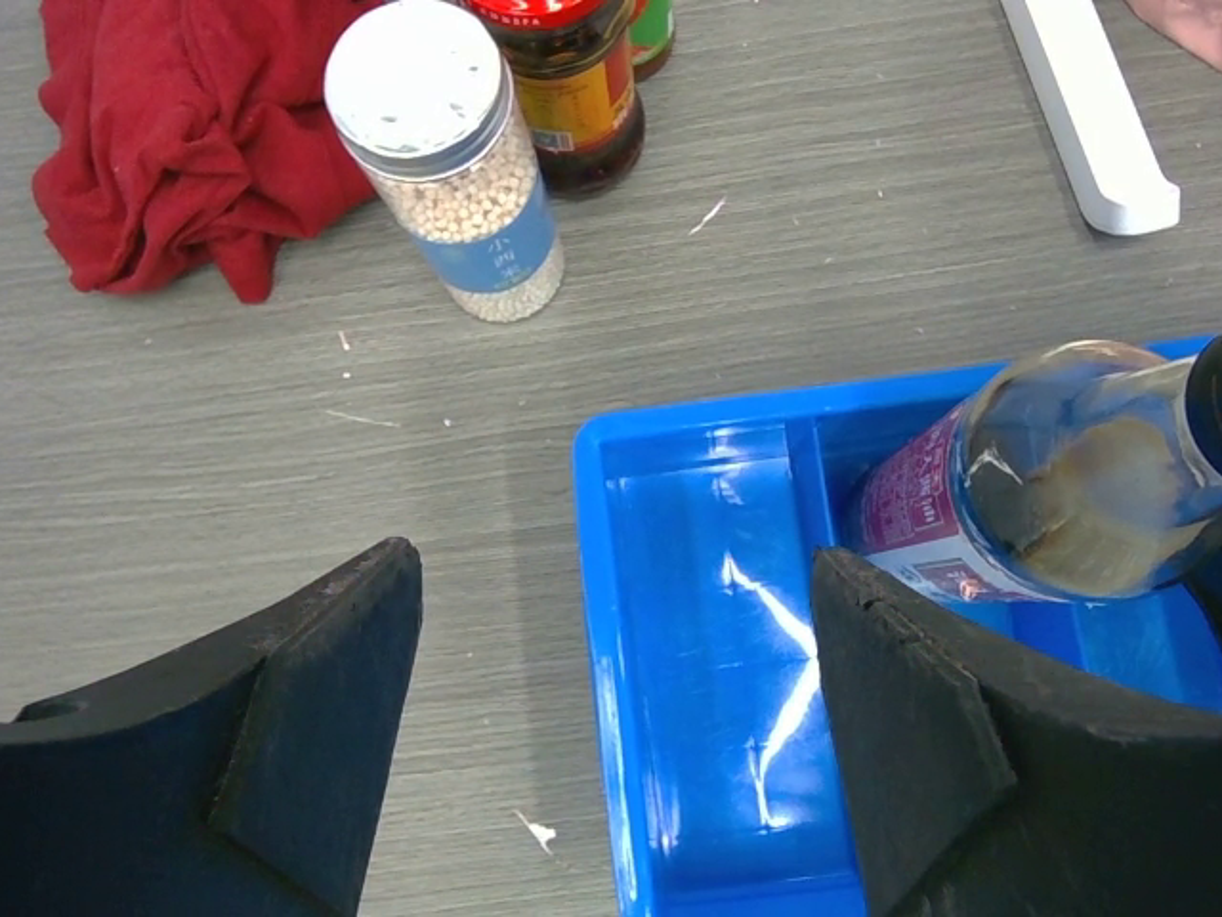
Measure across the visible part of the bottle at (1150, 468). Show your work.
Real size ~ 5.5 cm
Endpoints: (1122, 344), (1175, 576)
Size in the image = sqrt((1175 - 1122)**2 + (576 - 344)**2) = 238 px
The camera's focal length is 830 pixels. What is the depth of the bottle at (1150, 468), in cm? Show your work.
Depth = focal length * real size / size in the image = 830 * 5.5 / 238 = 19.2 cm
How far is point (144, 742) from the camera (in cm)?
6.5
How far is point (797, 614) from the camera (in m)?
0.36
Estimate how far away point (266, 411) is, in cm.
39.7
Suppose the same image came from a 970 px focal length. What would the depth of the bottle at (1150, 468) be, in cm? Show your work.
Depth = focal length * real size / size in the image = 970 * 5.5 / 238 = 22.4 cm
